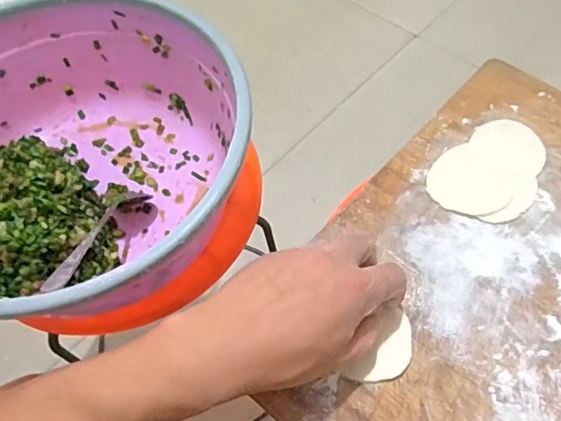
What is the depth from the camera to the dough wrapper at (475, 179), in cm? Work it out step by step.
Edges: (437, 158), (502, 208)
Actual size parallel to the image plane ≈ 7.0 cm
Size in pixels = √((502 - 437)² + (208 - 158)²) = 82 px
Focal length ≈ 510 px
Distance from the camera = focal length · actual size / size in pixels = 510 · 7.0 / 82 = 43.5 cm
